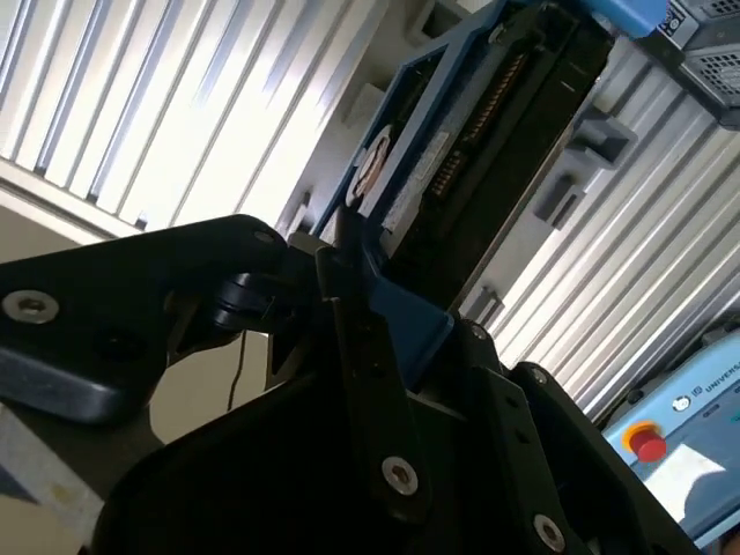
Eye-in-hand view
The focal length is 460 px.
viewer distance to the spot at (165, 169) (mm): 368
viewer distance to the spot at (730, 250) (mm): 411
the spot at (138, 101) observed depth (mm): 347
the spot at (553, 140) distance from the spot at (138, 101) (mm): 338
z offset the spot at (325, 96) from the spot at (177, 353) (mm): 255
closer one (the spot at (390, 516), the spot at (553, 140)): spot at (390, 516)
